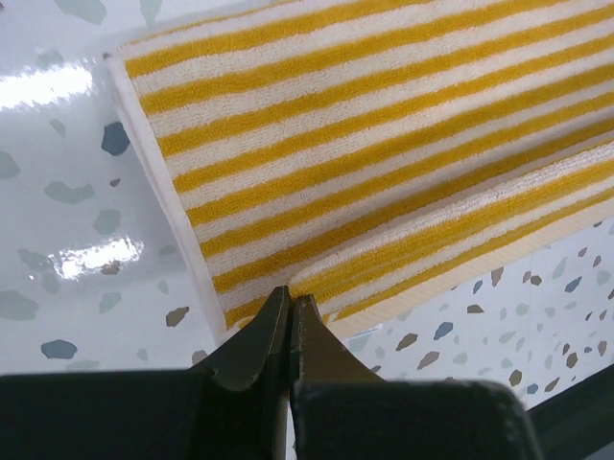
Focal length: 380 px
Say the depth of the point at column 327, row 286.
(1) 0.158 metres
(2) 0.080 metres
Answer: (1)
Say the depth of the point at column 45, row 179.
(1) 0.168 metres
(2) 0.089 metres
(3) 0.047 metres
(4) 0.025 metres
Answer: (1)
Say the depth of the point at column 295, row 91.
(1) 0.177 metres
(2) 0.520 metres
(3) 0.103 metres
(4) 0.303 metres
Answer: (1)
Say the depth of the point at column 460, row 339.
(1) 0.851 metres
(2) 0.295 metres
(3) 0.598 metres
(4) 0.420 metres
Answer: (2)
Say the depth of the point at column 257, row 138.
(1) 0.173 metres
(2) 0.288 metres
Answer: (1)
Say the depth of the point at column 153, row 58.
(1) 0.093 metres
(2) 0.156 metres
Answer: (2)
